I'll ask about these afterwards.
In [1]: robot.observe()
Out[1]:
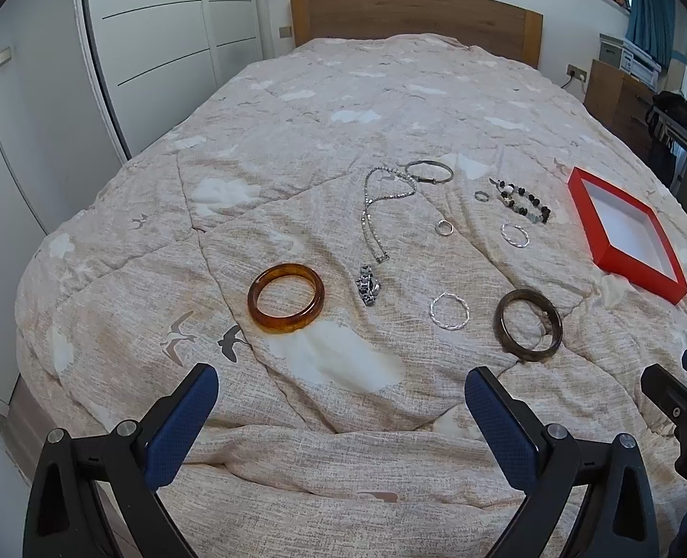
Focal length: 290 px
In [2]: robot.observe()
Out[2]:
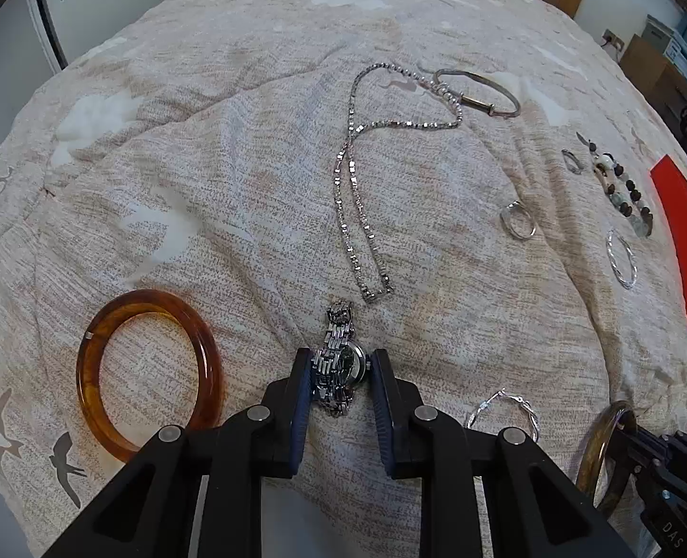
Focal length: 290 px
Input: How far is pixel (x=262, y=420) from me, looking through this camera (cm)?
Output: 7.2 centimeters.
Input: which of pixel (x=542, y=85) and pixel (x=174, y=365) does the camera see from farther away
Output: Pixel (x=542, y=85).
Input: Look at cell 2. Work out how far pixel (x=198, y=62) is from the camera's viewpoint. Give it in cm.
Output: 14.9 centimeters.
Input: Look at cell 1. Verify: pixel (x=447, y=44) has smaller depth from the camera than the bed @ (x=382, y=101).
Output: No.
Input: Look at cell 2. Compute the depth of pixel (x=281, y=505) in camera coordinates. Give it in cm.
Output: 8.6 centimeters.
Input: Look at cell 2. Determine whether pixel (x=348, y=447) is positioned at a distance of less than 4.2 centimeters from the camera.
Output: No.
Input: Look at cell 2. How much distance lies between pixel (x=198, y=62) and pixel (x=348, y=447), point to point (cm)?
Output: 24.8 centimeters.
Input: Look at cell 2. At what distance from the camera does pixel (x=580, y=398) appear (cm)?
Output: 9.6 centimeters.
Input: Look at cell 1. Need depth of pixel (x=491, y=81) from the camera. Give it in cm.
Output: 84.4 centimeters.
